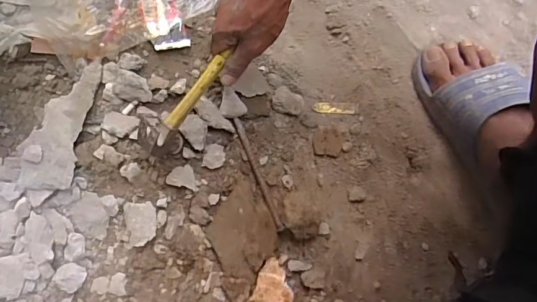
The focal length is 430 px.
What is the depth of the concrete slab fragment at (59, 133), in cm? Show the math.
Opposite edges: (91, 62), (54, 191)
Actual size ~ 17.1 cm
Apparent size = sqrt((91 - 54)**2 + (191 - 62)**2) = 134 px
Depth = focal length * actual size / apparent size = 430 * 17.1 / 134 = 54.9 cm
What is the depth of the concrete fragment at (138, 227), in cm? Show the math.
Opposite edges: (140, 202), (140, 247)
Actual size ~ 5.5 cm
Apparent size = 247 - 202 = 45 px
Depth = focal length * actual size / apparent size = 430 * 5.5 / 45 = 52.6 cm
